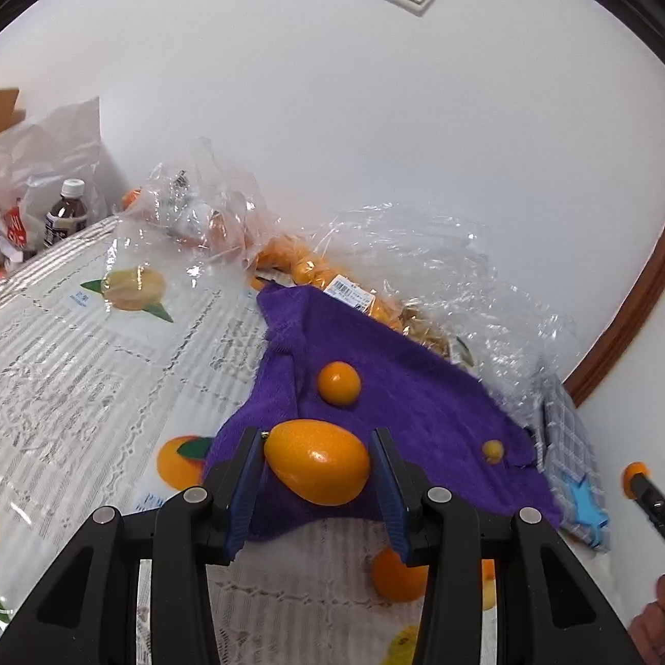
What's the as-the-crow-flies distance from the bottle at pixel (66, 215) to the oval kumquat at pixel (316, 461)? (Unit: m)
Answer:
0.391
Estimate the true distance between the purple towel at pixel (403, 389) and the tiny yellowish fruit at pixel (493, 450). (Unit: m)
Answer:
0.124
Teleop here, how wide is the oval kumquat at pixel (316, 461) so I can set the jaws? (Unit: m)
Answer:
0.040
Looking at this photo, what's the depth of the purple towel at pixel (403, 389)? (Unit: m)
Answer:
0.331
